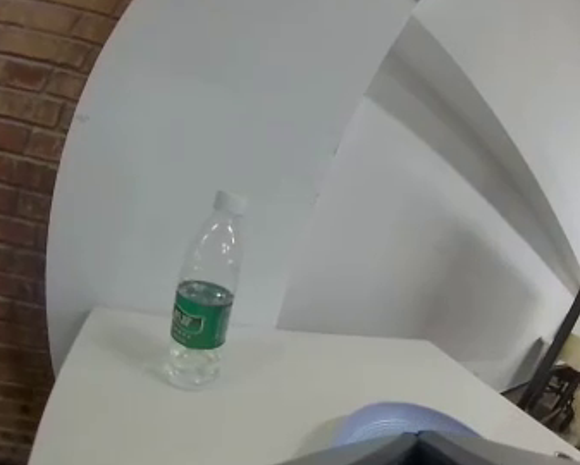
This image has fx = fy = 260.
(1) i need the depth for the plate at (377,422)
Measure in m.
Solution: roughly 0.280m
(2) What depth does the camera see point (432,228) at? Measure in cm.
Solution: roughly 78.2cm
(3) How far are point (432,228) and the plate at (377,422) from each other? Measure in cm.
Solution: roughly 68.1cm
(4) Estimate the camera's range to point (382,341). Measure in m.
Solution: roughly 0.598m
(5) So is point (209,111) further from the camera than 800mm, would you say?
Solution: no
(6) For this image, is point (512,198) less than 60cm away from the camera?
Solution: no
